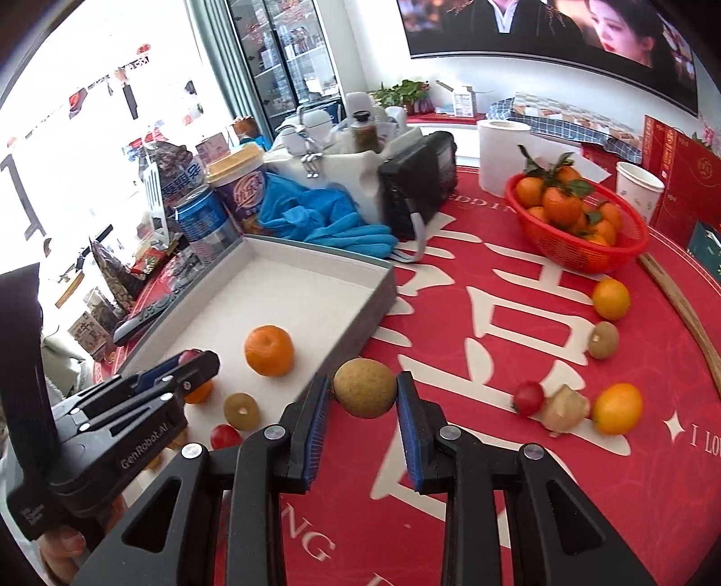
Input: How far apart are the point at (381, 298) and the point at (399, 363) in real space, point to point, in m?
Output: 0.049 metres
Input: Quick one: depth of the point at (547, 202), in m?
Output: 0.201 metres
Input: the point at (556, 384) further from lens than the point at (334, 150)
Yes or no?
Output: No
